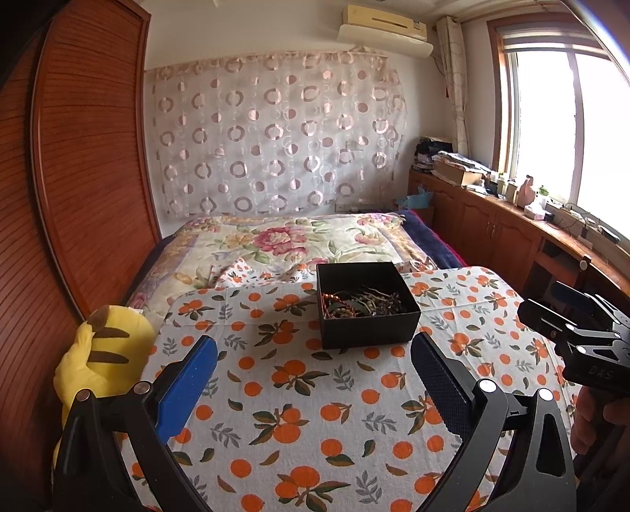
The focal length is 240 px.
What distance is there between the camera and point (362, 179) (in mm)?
2111

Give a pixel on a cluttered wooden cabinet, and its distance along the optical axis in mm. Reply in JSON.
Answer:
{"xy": [492, 213], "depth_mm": 1233}

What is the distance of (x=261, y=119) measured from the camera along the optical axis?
1.717 meters

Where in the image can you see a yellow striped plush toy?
(102, 355)

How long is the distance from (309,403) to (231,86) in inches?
86.45

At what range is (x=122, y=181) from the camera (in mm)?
771

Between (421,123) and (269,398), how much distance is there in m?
2.520

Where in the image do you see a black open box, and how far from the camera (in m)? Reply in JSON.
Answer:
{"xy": [368, 305], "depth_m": 0.347}

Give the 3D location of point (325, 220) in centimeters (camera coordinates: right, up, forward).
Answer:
(6.1, 28.2, 141.4)

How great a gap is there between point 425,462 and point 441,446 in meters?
0.026

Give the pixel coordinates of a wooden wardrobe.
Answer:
[78,177]

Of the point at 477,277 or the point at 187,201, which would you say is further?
the point at 187,201

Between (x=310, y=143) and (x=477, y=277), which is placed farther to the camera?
(x=310, y=143)

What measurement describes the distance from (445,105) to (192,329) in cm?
268.4

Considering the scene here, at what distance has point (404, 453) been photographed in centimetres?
18.0

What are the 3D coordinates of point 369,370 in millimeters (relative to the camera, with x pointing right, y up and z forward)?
(68, -127, 277)

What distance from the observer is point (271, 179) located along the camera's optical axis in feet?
6.584

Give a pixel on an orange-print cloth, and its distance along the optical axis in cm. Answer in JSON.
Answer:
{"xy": [299, 394], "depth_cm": 25.1}

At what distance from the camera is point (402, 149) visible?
2013 millimetres

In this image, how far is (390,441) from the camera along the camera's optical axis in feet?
0.638

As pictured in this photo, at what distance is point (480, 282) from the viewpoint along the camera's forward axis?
429mm

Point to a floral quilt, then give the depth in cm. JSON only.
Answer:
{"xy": [295, 240], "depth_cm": 120.3}

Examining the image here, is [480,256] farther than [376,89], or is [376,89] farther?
[376,89]
